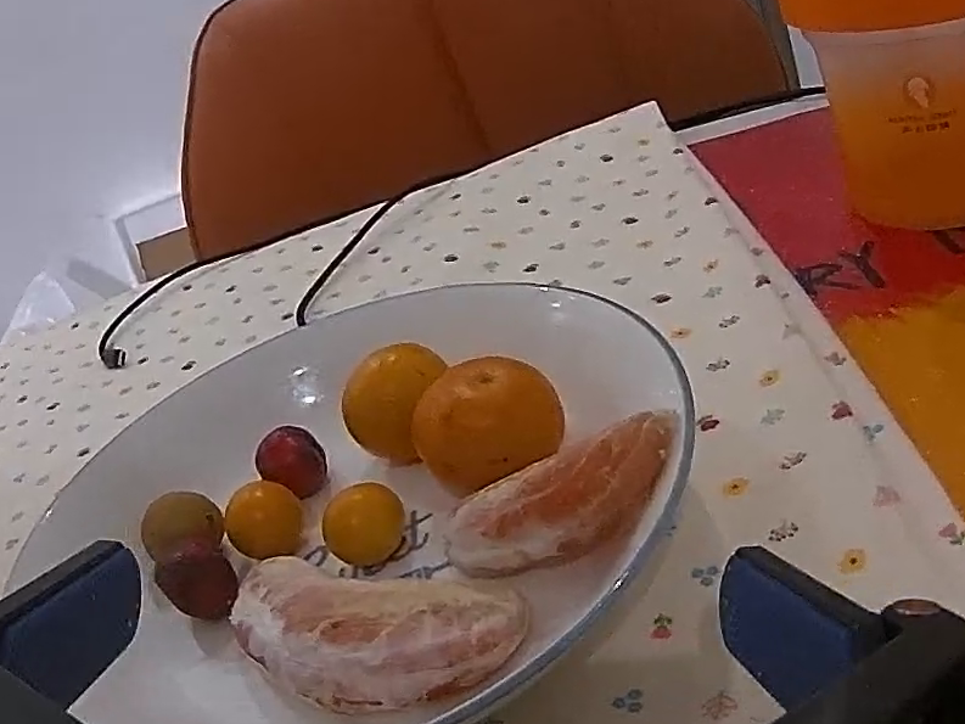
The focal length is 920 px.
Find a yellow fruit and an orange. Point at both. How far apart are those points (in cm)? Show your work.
Yellow fruit: at (362, 526), depth ≈ 25.1 cm
Orange: at (491, 415), depth ≈ 25.3 cm
Difference across the image ≈ 4.8 cm
Depth difference = 25.3 - 25.1 = 0.2 cm
Total distance = √(difference across the image² + depth difference²) = √(4.8² + 0.2²) = 4.8 cm
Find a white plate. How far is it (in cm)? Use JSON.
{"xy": [186, 701], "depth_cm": 23.0}
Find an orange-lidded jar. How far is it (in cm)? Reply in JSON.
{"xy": [902, 20], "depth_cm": 28.1}
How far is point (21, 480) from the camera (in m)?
0.402
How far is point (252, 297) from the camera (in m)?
0.500
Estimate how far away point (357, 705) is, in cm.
20.1
